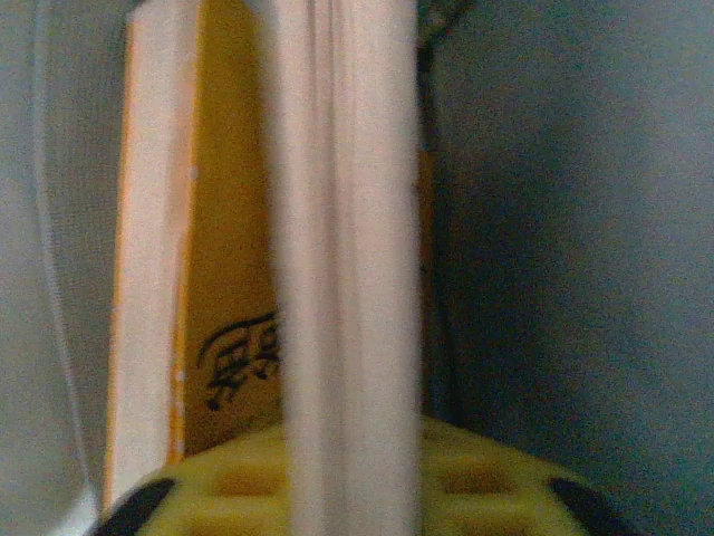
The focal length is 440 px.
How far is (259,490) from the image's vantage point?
7.0cm

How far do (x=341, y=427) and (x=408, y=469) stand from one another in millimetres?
10

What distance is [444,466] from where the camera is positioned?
0.070 metres

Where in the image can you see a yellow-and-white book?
[223, 223]

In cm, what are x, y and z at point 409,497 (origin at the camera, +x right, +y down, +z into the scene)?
(0.7, 2.9, 5.6)

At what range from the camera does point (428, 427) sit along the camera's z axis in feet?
0.268

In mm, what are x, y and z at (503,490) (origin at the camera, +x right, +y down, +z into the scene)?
(23, 34, 67)

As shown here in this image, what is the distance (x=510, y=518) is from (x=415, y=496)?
0.043 ft

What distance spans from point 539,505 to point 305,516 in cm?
3.1

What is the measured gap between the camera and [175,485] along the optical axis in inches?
2.44

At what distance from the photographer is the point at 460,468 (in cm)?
7.1

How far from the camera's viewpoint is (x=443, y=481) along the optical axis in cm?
6.9

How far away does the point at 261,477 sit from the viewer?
0.071 metres

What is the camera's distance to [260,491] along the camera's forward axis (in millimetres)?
70
